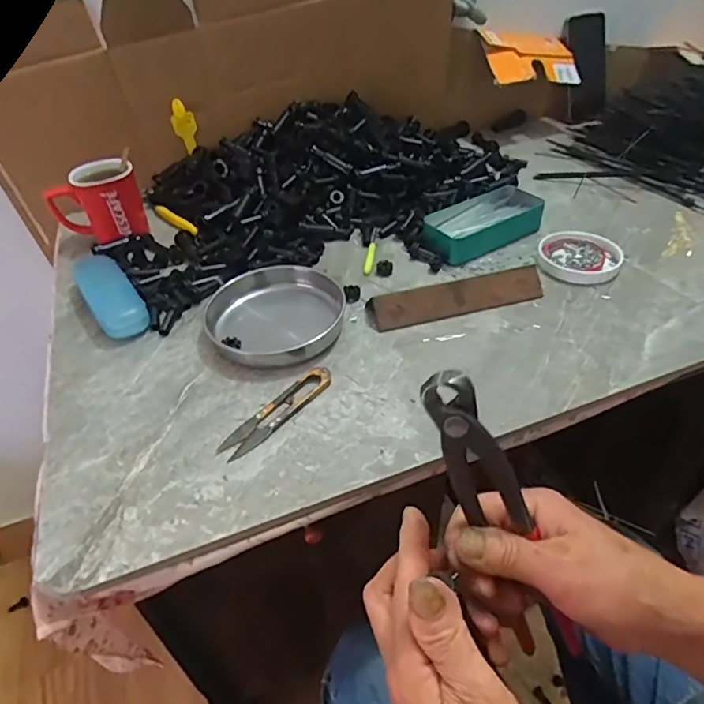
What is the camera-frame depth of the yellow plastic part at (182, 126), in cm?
74.3
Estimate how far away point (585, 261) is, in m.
0.580
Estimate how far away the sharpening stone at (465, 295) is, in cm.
53.4
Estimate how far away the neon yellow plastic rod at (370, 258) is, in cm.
61.7
